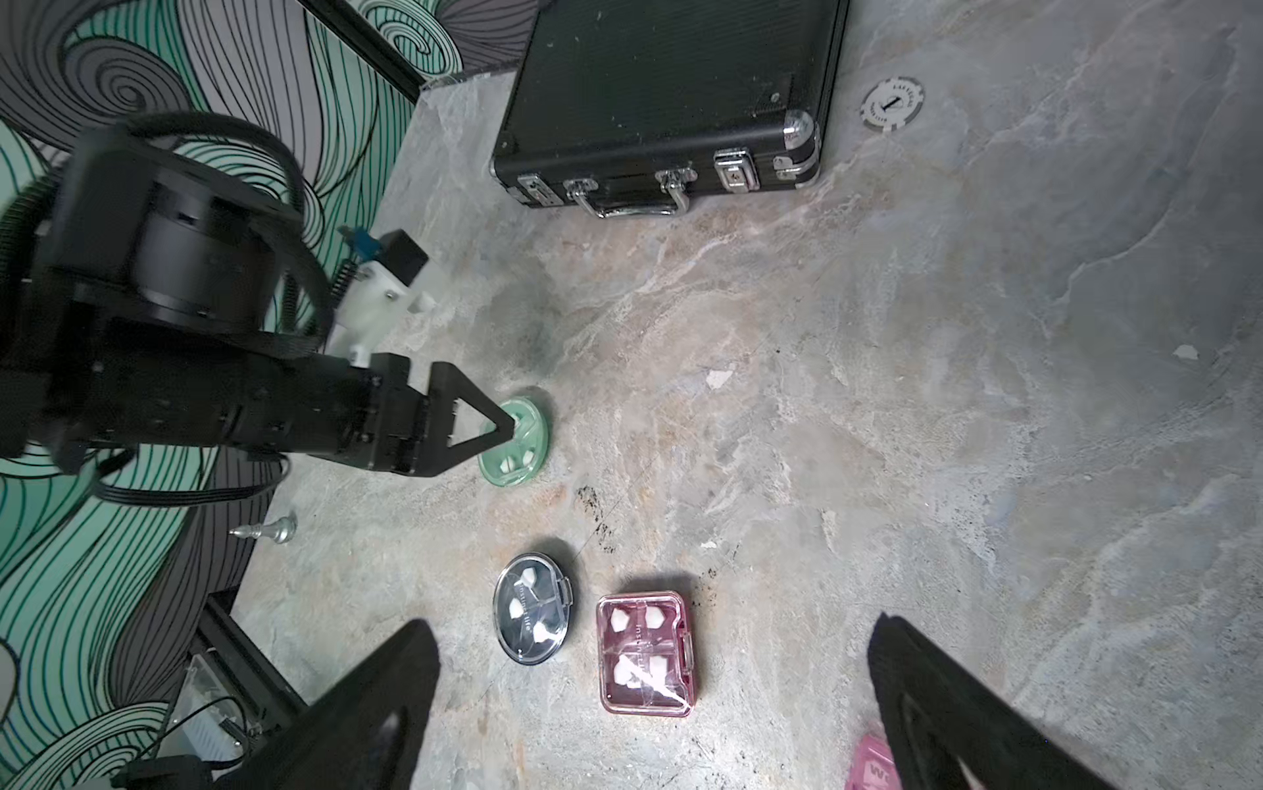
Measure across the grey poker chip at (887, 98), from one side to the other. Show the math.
Physical span ≈ 4.0 cm
Edge pixels: (874, 85), (910, 121)
Span in the image = √((910 - 874)² + (121 - 85)²) = 51 px
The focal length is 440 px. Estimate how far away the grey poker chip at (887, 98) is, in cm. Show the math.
Distance from the camera = focal length × physical span / span in the image = 440 × 4.0 / 51 = 34.5 cm
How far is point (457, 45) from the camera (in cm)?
58.6
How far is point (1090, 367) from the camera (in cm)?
24.3
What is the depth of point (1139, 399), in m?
0.231
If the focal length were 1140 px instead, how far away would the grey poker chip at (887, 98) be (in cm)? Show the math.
Distance from the camera = focal length × physical span / span in the image = 1140 × 4.0 / 51 = 89.4 cm
